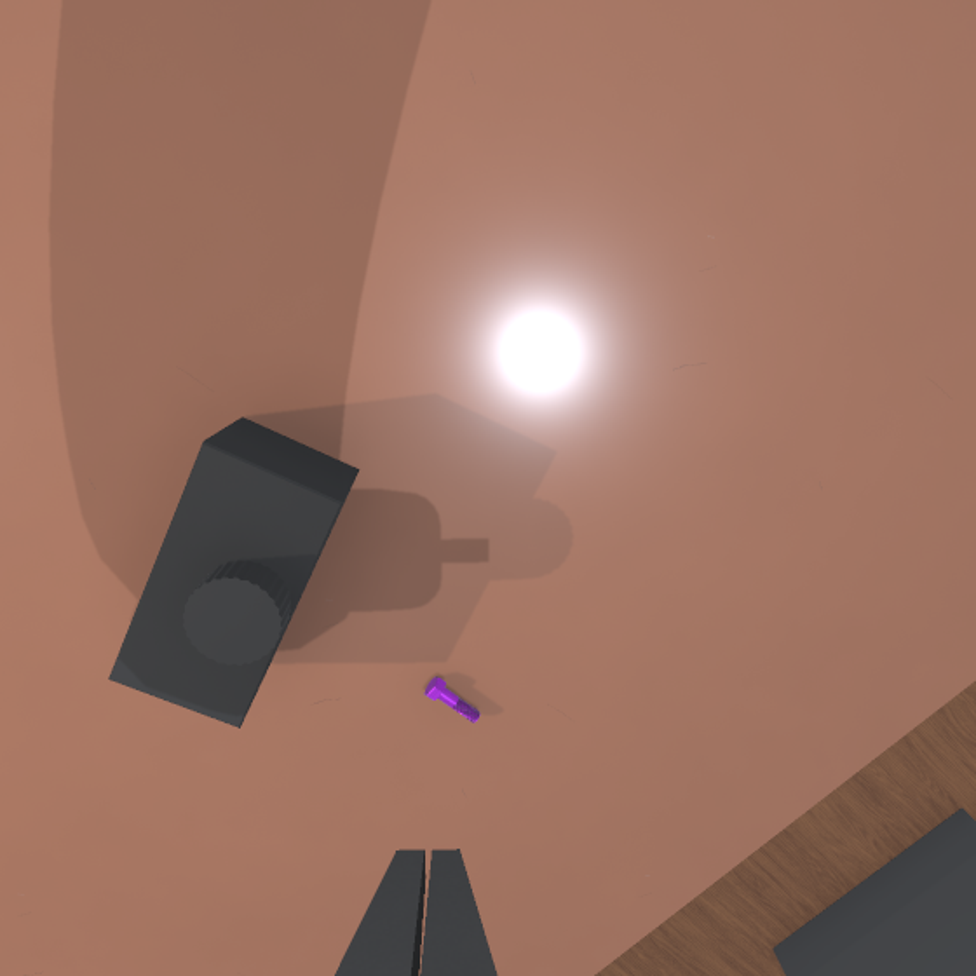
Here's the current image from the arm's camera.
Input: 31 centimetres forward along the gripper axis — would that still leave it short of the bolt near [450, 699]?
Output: no
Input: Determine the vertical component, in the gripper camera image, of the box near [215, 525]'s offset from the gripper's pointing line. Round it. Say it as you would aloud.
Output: three centimetres up
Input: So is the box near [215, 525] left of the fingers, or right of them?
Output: left
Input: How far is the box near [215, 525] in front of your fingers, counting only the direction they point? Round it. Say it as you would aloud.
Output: twelve centimetres
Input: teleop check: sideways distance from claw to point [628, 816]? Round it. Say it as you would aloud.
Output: eight centimetres right
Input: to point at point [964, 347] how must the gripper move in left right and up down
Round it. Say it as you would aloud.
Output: twenty-one centimetres right and nine centimetres up
